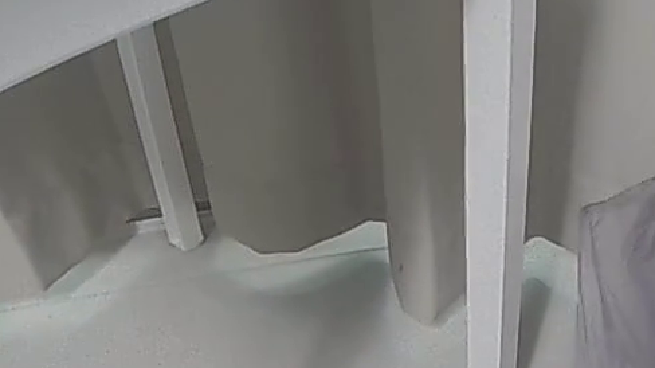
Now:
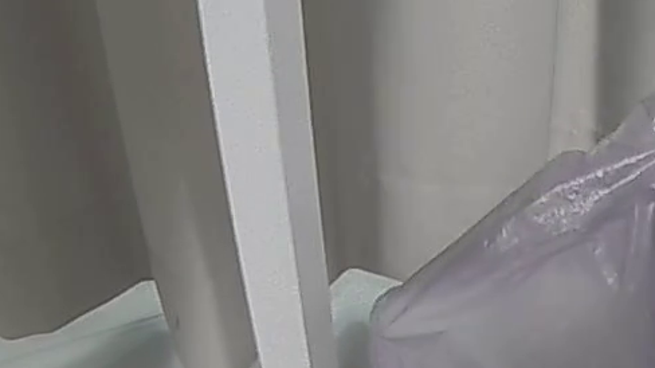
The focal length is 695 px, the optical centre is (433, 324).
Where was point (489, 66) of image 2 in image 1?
out of view
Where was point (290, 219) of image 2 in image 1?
[505, 228]
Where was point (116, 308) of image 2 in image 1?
[349, 238]
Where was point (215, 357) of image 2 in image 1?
[426, 296]
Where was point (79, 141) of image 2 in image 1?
[338, 112]
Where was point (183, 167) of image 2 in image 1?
[425, 158]
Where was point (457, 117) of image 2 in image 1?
[639, 134]
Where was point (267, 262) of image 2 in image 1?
[484, 251]
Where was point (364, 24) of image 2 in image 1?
[575, 51]
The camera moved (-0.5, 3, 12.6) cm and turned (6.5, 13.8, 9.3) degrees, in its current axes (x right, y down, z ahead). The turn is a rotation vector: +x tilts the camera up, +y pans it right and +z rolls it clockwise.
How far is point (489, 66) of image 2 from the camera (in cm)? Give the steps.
In image 1: out of view, so can't triangulate
Depth by eye ≈ 40.4 cm
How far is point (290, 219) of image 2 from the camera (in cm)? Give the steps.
In image 1: (505, 228)
Lens distortion: small
Without the rotation = (505, 228) rotated by (-6.5, -13.8, -9.3) degrees = (327, 310)
Shift in y = 310 - 219 = 91 px
Pixels from centre = 310 - 324 = -14 px
Depth = (focal length × move down - pixels from centre × move ahead) / shift = (695 × 3 - (-14) × 12.6) / 91 = (2085 - (-176.4)) / 91 = 2261.4 / 91 = 24.9 cm
